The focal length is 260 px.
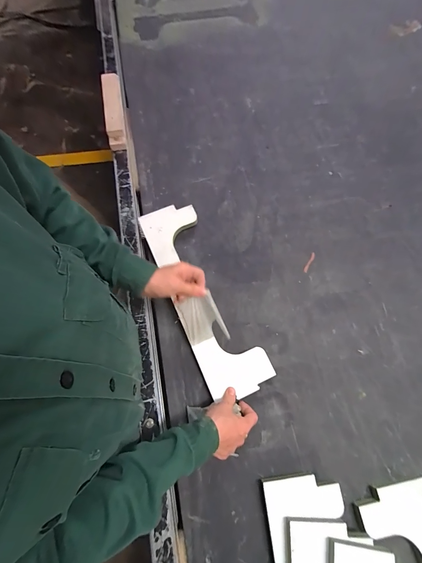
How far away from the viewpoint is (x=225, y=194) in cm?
66.6

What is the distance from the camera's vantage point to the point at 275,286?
58.1 cm

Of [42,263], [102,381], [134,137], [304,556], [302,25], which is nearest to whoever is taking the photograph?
[42,263]

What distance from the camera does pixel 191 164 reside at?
2.269ft

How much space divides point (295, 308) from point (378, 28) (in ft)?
3.759

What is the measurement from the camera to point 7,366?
0.186 m

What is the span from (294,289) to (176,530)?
0.484 meters

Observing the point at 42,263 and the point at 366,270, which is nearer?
the point at 42,263

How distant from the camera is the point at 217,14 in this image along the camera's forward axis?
934 mm

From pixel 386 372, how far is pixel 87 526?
552mm

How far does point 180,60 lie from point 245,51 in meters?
0.241

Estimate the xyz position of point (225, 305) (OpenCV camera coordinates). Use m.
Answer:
(0.032, 0.052, 0.567)

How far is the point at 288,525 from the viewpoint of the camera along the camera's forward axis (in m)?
0.418

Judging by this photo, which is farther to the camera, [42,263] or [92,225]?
[92,225]

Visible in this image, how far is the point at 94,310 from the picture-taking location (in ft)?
0.848

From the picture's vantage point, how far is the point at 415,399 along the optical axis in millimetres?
511

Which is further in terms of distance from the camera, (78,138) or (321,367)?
(78,138)

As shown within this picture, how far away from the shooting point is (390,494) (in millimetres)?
442

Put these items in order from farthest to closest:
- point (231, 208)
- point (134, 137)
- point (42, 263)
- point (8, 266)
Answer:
1. point (134, 137)
2. point (231, 208)
3. point (42, 263)
4. point (8, 266)

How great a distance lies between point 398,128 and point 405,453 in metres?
0.834

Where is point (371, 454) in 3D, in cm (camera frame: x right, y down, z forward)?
(29.6, 31.9, 48.0)

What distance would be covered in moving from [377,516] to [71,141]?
2404 mm

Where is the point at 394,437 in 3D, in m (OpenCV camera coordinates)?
(0.345, 0.295, 0.490)
